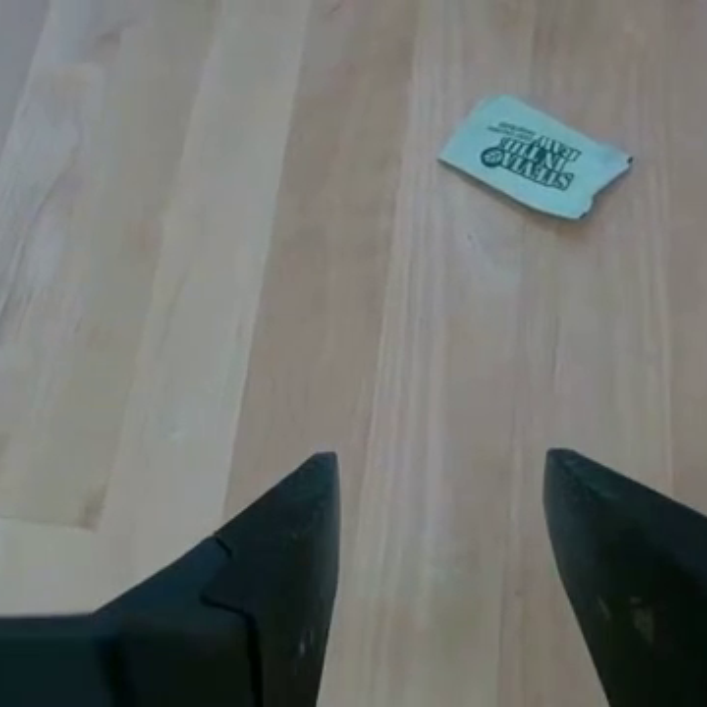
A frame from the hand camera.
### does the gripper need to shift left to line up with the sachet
No

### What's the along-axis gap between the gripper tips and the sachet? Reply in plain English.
Counting only the direction the gripper points, the sachet is ahead of the jaw tips by 138 mm.

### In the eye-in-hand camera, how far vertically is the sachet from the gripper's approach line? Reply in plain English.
In the end effector's frame, the sachet's up/down displacement from the approach line is 45 mm up.

